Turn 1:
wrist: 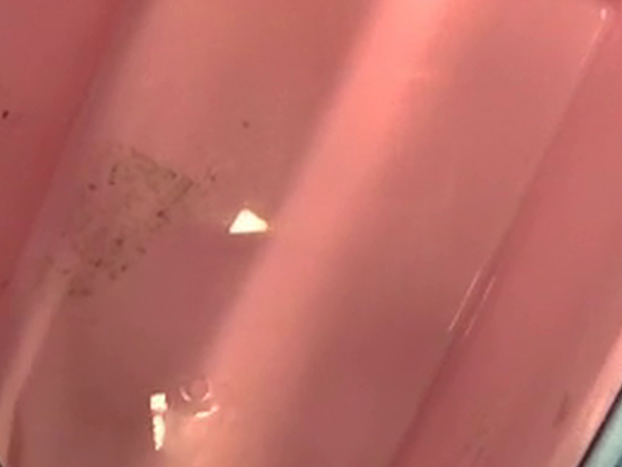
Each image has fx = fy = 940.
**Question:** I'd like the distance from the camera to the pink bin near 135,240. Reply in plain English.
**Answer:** Somewhere near 154 millimeters.

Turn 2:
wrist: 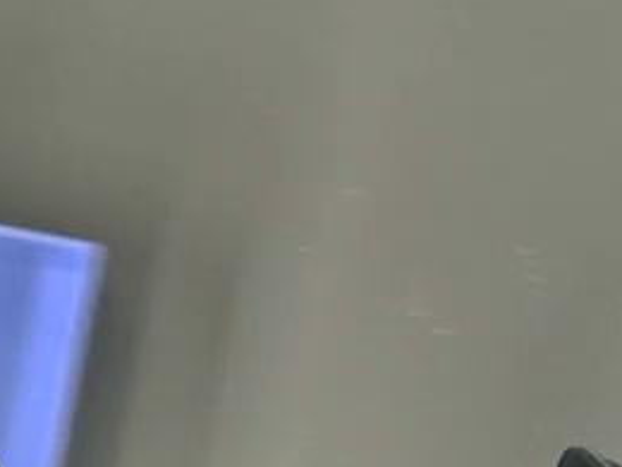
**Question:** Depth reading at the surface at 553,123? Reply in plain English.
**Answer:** Somewhere near 399 millimeters.

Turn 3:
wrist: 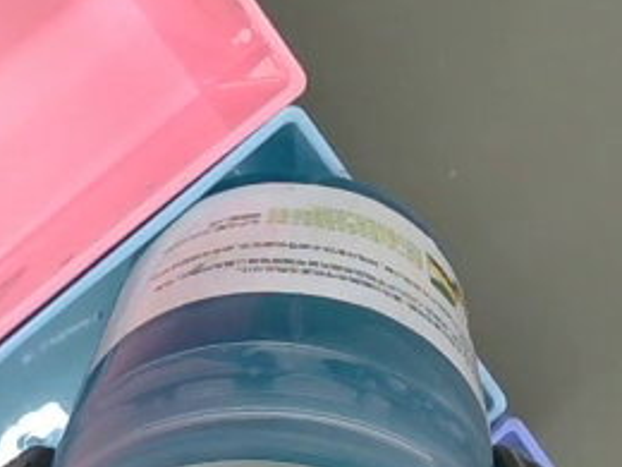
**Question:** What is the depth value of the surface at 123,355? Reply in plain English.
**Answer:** Roughly 127 millimeters from the viewpoint.

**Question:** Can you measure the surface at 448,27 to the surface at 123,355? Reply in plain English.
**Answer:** Around 151 millimeters, point to point.

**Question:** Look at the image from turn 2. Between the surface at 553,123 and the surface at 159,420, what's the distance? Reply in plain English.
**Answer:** ~203 millimeters

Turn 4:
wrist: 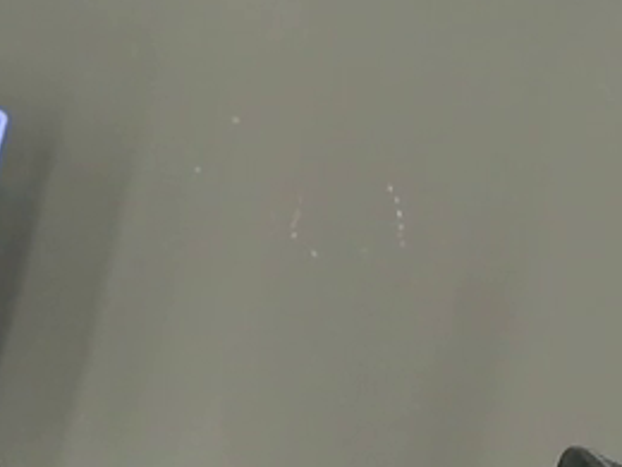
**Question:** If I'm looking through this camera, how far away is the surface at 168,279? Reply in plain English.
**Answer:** About 396 millimeters.

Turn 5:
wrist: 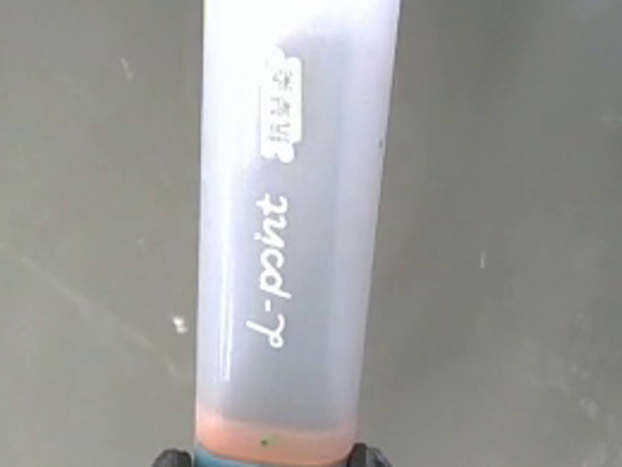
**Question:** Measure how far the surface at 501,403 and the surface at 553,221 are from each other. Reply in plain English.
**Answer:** Best guess: 48 millimeters.

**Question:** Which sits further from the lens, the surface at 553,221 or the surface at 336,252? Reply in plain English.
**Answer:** It's the surface at 553,221.

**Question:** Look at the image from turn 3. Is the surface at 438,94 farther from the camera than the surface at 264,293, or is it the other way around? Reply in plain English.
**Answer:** I'd go with the surface at 438,94.

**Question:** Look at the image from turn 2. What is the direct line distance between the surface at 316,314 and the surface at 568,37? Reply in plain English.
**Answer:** Roughly 159 millimeters.

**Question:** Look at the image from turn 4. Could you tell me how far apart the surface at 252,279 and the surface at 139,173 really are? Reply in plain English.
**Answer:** Roughly 65 millimeters in a straight line.

